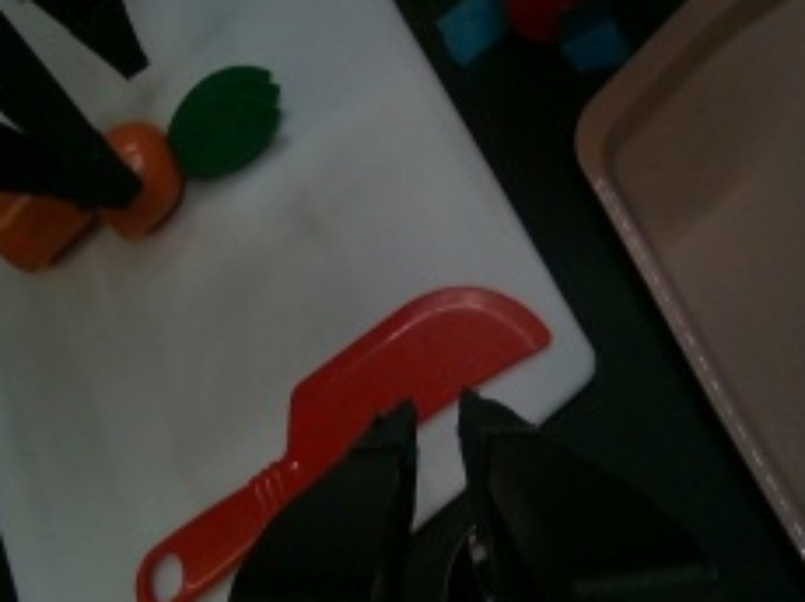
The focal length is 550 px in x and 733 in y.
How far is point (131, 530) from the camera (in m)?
0.244
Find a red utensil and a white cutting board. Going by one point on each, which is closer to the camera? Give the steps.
Red utensil: at (442, 344), depth ~ 22.9 cm
White cutting board: at (117, 393), depth ~ 25.9 cm
Comparison: 22.9 < 25.9
Closer: red utensil
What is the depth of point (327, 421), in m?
0.233
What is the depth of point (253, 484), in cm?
23.5
